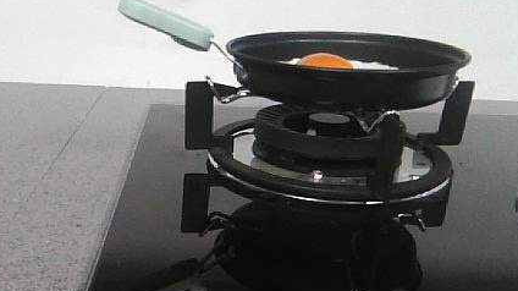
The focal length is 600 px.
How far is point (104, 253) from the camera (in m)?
0.327
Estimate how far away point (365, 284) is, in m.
0.302
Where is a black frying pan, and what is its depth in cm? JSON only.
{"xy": [422, 78], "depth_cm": 35.9}
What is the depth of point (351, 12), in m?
0.678
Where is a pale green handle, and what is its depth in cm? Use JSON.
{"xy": [191, 34], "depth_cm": 38.5}
